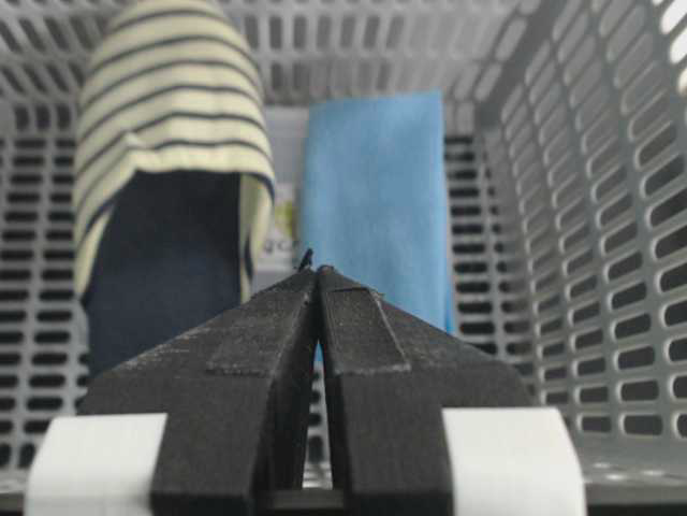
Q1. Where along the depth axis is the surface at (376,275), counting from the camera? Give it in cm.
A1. 35.0

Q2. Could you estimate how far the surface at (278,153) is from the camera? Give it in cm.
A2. 39.6

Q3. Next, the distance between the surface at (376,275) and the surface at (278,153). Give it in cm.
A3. 9.9

